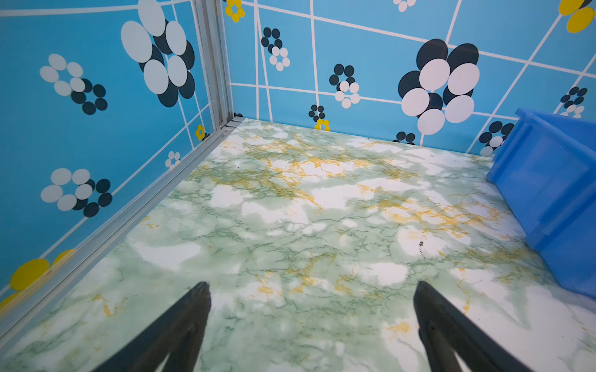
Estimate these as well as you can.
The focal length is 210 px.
Check whether the distance from the camera to the surface at x=228, y=151 exceeds 600 millimetres.
No

Out of the surface at x=191, y=17 and the surface at x=413, y=133, which one is the farther away?
The surface at x=413, y=133

Estimate the distance from the camera to the surface at x=78, y=343. No need to be exact. Say it as you would aloud.
One hundred fifty-six millimetres

Can you see whether the surface at x=172, y=342 or the surface at x=403, y=324 is farther from the camera?
The surface at x=403, y=324

I need the actual distance from the surface at x=78, y=343 to the surface at x=228, y=151, not the on-screen one. No need to be exact. Say it as you would aloud.
Two hundred fifty-nine millimetres

Could you estimate how far the surface at x=235, y=349 is from the camera? No need to be exact. Say it as you would aloud.
One hundred sixty millimetres

